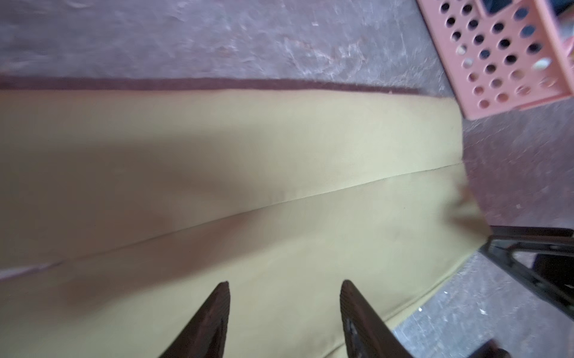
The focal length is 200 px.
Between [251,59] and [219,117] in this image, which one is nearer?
[219,117]

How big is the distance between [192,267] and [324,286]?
98mm

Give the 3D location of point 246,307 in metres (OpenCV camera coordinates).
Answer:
(-0.027, 0.085, 0.140)

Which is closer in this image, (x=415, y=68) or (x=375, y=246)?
(x=375, y=246)

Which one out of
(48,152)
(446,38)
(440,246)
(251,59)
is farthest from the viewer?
(446,38)

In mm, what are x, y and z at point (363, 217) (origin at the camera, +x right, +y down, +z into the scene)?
(65, 31, 165)

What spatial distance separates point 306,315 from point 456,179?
190 millimetres

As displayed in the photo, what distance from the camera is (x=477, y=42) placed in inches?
8.05

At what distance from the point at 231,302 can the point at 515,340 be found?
34.4 cm

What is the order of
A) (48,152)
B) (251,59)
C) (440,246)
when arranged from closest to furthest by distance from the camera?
(48,152) → (251,59) → (440,246)

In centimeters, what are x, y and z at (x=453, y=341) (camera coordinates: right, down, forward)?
(17.4, 15.9, 20.8)

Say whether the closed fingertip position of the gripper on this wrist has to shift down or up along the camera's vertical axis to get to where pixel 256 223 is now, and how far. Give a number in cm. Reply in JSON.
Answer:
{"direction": "up", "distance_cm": 1.9}

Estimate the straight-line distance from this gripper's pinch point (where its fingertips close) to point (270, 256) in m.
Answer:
0.053

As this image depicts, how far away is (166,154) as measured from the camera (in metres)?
0.127

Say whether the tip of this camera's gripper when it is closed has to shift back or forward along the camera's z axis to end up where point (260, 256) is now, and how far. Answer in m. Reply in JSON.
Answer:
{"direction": "forward", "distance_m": 0.050}

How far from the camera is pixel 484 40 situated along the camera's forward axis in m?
0.196

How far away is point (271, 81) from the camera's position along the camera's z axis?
0.166m

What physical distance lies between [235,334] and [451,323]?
0.731 ft

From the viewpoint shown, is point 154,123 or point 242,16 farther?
point 242,16

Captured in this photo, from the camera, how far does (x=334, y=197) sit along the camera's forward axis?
0.524 feet

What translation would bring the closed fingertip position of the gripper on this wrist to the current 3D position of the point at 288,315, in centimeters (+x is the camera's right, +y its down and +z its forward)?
(0.3, 4.4, 5.2)

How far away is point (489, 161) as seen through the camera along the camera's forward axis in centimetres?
25.2

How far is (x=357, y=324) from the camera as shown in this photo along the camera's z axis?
74 millimetres

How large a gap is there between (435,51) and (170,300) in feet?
1.126

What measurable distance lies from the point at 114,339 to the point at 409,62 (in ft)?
1.080

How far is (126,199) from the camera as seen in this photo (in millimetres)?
122

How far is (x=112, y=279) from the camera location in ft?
0.388
